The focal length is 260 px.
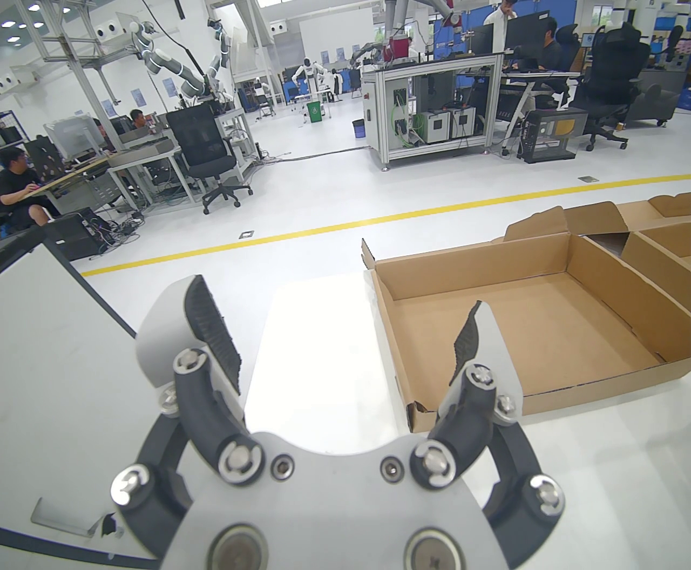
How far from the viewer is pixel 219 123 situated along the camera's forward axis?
103.66 inches

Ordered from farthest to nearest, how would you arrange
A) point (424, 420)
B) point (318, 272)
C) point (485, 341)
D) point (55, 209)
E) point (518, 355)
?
point (55, 209), point (318, 272), point (518, 355), point (424, 420), point (485, 341)

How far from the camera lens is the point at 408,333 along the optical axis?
37.2 centimetres

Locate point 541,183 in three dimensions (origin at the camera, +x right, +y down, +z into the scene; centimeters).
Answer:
(180.9, -92.9, 218.4)

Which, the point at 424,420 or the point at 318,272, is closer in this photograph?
the point at 424,420

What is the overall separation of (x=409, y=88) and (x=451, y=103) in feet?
2.40

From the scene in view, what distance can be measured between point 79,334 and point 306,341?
1.360ft

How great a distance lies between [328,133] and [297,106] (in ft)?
8.67

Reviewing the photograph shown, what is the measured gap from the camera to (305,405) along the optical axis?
1.059 ft

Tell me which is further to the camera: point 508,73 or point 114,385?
point 508,73

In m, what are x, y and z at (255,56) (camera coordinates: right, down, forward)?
(-1.756, -5.032, 5.333)

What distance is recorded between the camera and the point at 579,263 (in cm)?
37.7

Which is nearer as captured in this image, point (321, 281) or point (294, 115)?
point (321, 281)

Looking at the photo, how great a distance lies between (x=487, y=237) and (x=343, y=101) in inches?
237.43

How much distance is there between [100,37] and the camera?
3.08 m

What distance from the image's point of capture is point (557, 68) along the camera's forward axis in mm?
2372

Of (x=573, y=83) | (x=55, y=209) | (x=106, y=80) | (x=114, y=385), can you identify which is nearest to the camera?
(x=114, y=385)

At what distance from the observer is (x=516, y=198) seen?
2.04 m

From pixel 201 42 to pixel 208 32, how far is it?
0.19 metres

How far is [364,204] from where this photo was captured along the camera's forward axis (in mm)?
2391

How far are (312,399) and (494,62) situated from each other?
11.517ft

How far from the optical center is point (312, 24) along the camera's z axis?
5166 mm

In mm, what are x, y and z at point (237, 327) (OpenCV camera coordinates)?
(-566, 223, 1468)
